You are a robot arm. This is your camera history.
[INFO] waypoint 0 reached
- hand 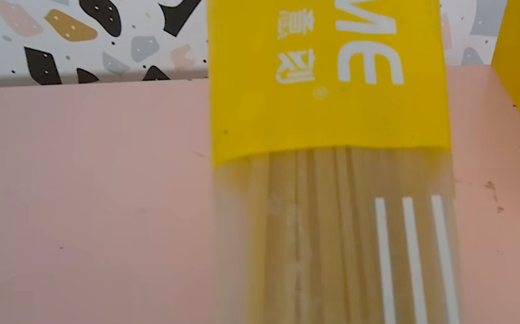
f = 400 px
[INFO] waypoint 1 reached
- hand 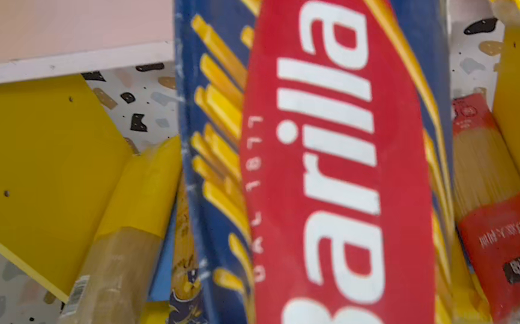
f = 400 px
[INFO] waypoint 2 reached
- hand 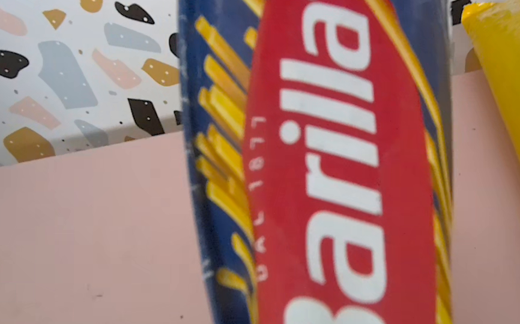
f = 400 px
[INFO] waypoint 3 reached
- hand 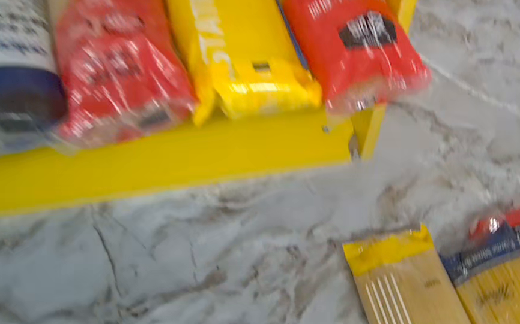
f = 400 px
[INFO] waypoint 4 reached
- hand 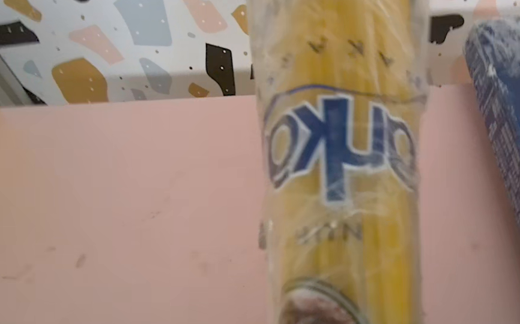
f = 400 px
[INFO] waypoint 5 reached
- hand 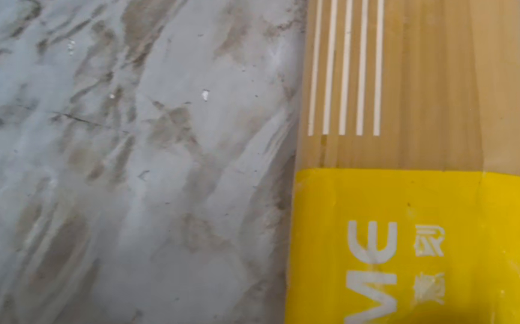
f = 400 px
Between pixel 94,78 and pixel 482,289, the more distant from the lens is pixel 94,78.
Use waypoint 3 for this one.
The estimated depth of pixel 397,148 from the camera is 16.9 in.
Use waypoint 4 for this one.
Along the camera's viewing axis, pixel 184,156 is 9.2 in out.
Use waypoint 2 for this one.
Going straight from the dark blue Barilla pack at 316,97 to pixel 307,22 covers 0.5 in.
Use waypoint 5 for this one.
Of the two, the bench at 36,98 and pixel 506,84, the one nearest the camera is pixel 506,84.
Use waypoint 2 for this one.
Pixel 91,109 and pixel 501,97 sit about 16.0 in from each other.
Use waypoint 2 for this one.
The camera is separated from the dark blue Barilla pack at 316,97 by 2.5 in.
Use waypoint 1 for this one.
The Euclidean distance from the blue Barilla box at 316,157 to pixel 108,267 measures 17.1 in.
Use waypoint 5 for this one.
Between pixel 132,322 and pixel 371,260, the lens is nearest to pixel 371,260.
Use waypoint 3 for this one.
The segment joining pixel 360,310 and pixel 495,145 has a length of 9.7 in.
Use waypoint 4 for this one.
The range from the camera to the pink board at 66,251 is 8.2 in.
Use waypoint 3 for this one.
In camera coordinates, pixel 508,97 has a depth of 18.2 in.
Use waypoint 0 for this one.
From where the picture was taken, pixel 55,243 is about 8.0 in away.
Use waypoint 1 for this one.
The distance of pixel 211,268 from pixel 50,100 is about 18.6 in.
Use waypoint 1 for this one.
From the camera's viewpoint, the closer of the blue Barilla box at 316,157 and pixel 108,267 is the blue Barilla box at 316,157.
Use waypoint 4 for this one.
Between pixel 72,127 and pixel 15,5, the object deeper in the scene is pixel 15,5.
